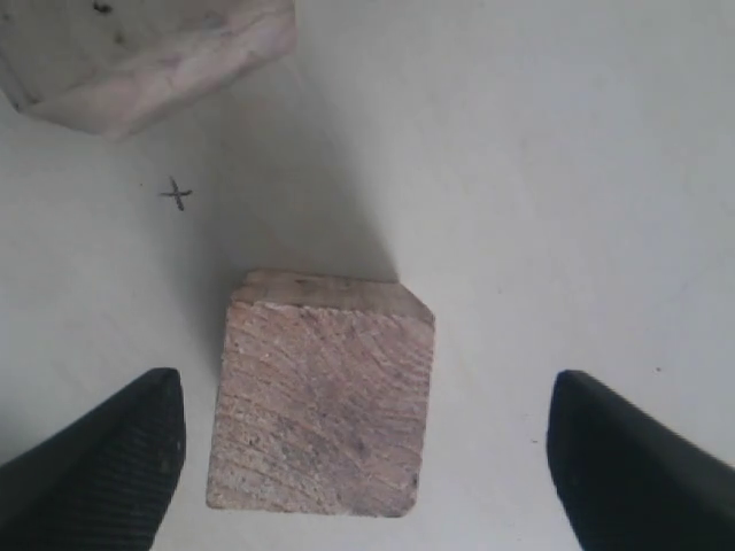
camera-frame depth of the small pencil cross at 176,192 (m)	0.173
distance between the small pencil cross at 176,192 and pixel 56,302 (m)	0.049
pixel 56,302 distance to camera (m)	0.173
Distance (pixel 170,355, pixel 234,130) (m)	0.073
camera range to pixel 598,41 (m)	0.180
